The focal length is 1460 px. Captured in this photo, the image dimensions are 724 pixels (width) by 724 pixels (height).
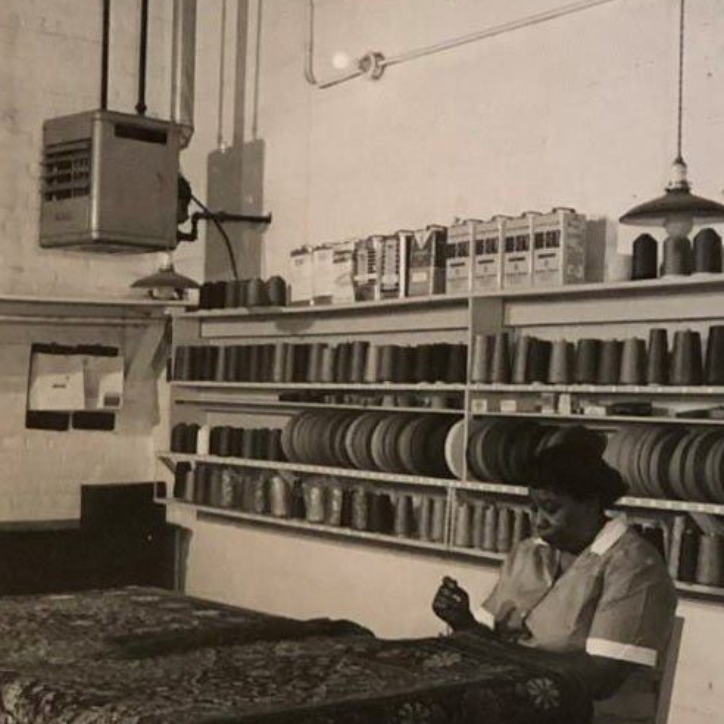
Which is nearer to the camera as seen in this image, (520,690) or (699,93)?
(520,690)

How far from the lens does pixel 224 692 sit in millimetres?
3087

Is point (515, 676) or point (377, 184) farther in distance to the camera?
point (377, 184)

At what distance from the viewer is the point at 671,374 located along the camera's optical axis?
186 inches

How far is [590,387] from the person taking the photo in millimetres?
4998

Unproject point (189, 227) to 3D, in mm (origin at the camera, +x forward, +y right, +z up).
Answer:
(7887, -908, 706)

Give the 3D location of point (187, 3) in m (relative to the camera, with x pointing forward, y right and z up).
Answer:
(8.03, -0.92, 1.90)

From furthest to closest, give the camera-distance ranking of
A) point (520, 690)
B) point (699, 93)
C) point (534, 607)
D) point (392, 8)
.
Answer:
point (392, 8) > point (699, 93) > point (534, 607) > point (520, 690)

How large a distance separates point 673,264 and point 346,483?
7.67 ft

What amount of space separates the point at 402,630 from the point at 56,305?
271 cm

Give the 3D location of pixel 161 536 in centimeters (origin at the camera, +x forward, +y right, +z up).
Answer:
(761, -104, -91)

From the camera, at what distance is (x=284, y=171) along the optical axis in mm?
7316

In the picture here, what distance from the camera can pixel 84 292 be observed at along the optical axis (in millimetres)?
7787

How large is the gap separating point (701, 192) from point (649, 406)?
0.75 meters

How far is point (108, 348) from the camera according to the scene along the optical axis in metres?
7.87

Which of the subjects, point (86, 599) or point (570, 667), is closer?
point (570, 667)

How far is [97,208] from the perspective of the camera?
6752 millimetres

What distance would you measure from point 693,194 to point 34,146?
415 centimetres

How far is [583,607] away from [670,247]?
1416 millimetres

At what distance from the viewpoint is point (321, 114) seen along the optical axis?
706 centimetres

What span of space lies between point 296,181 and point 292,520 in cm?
171

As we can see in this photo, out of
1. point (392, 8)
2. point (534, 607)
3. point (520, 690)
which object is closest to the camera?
point (520, 690)

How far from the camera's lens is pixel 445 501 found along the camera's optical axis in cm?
574
